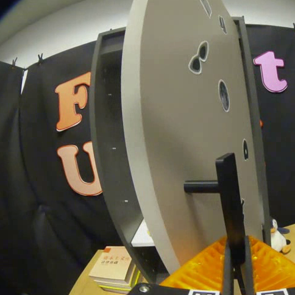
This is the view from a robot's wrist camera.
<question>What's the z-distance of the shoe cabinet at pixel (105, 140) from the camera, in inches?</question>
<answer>Roughly 20.3 inches.</answer>
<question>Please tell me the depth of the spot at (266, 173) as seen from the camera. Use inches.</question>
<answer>Roughly 34.2 inches.</answer>
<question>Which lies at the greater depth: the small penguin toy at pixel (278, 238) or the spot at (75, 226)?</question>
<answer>The spot at (75, 226).</answer>
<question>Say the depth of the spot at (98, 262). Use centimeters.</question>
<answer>Roughly 69.1 centimeters.</answer>
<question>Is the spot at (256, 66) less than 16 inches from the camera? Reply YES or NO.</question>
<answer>NO.</answer>
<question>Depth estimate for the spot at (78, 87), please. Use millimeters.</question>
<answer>Roughly 979 millimeters.</answer>
